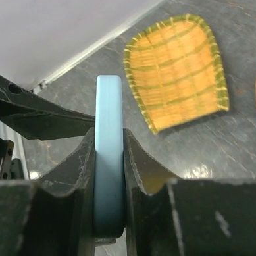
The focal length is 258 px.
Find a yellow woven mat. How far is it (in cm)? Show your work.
Pixel: (175, 72)
Opposite edges: (129, 86), (220, 56)
Span in the image = sqrt((220 - 129)^2 + (86 - 56)^2) = 96 px
Real span ≈ 16.1 cm
Distance = focal length * real span / span in the image = 258 * 16.1 / 96 = 43.3 cm
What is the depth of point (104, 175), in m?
0.102
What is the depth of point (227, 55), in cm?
44.7
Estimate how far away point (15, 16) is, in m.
0.543
